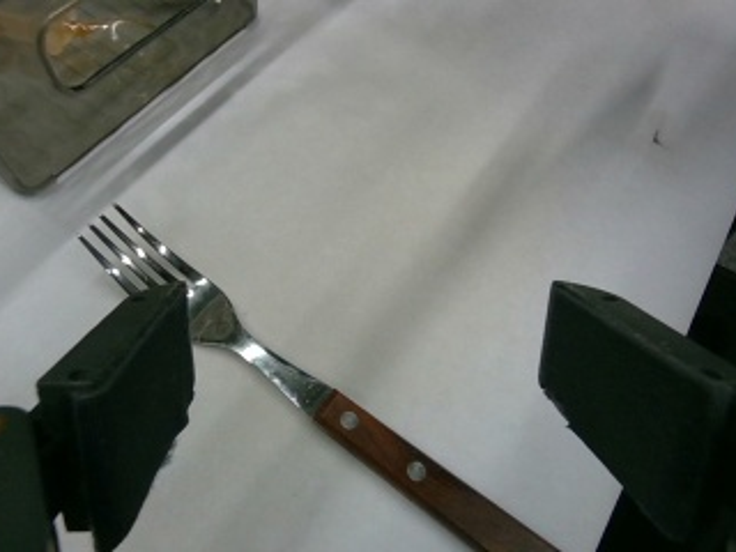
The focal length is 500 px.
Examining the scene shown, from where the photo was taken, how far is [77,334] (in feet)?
0.569

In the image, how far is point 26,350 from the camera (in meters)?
0.168

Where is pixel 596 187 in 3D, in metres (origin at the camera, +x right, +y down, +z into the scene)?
(0.104, -0.041, 0.237)

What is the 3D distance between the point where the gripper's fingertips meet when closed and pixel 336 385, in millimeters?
74

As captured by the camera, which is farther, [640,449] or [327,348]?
[327,348]

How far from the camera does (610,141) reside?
0.822ft

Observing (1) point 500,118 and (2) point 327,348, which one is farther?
(1) point 500,118

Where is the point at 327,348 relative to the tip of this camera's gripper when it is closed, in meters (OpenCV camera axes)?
(-0.016, 0.019, 0.071)

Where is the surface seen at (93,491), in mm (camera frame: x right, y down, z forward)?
(-37, 29, 63)

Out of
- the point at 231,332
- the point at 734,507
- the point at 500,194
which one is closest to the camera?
the point at 734,507

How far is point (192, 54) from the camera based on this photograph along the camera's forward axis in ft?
0.739

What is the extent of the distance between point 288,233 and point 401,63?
11.5 cm

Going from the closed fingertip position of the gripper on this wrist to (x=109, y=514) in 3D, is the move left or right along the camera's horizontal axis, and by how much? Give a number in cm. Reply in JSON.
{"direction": "left", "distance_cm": 3.6}

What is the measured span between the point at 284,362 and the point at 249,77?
0.469ft

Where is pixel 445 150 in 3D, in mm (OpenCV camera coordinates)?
(35, -58, 234)

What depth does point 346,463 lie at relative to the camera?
169 millimetres

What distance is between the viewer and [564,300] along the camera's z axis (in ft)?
0.313

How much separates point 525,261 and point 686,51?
0.177 metres

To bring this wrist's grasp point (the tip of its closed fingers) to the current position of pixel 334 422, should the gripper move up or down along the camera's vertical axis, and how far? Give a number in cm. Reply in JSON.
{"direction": "down", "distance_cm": 4.1}

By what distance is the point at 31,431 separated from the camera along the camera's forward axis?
0.196 ft

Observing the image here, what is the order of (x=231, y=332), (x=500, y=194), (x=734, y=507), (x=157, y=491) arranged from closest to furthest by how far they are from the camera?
1. (x=734, y=507)
2. (x=157, y=491)
3. (x=231, y=332)
4. (x=500, y=194)

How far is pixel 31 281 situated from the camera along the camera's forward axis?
0.588 feet

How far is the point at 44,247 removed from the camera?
18.5 centimetres

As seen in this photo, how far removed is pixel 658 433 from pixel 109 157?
0.216 m

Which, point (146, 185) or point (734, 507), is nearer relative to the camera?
point (734, 507)

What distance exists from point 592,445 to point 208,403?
125 millimetres

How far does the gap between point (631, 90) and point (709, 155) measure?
4.9 centimetres
